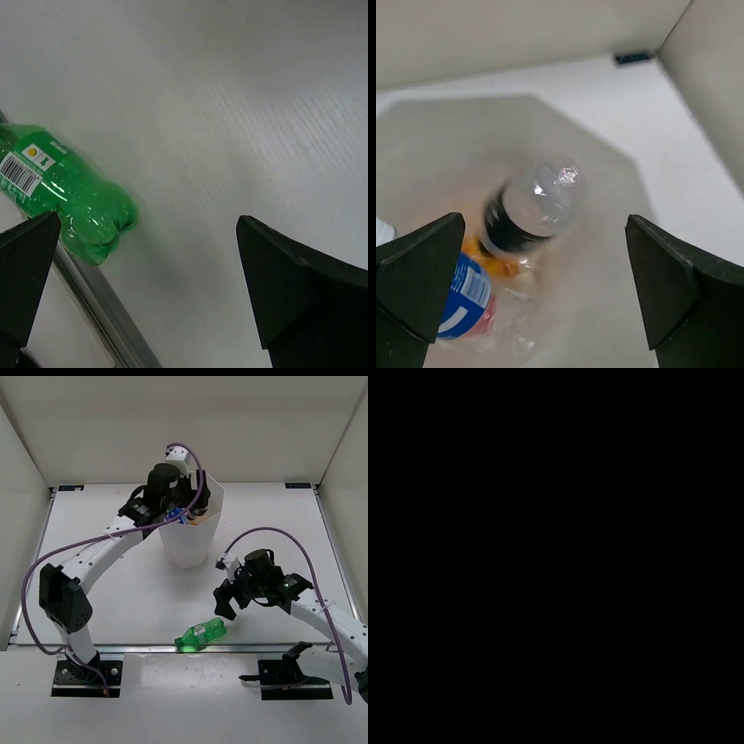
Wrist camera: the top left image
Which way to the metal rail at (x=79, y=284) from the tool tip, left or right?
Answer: left
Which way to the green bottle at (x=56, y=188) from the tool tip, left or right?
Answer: left
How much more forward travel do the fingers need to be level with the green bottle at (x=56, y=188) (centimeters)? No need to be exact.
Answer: 5
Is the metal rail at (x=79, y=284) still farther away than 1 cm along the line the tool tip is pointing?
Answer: yes
